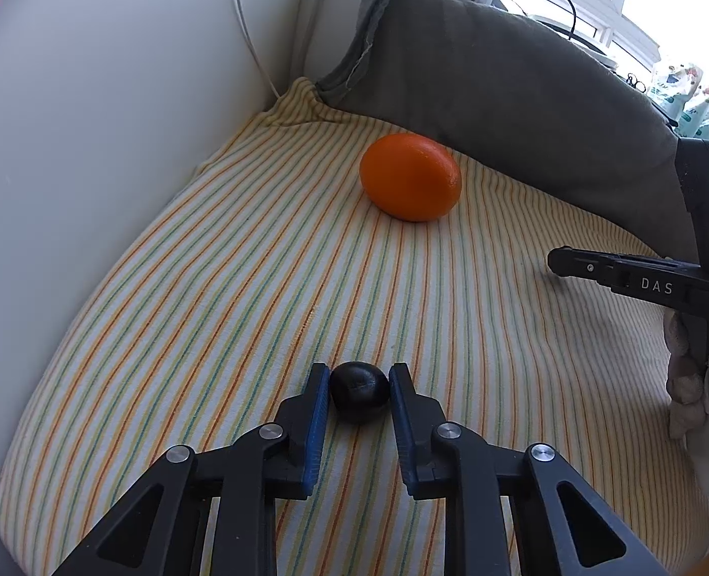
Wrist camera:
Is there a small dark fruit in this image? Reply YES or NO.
YES

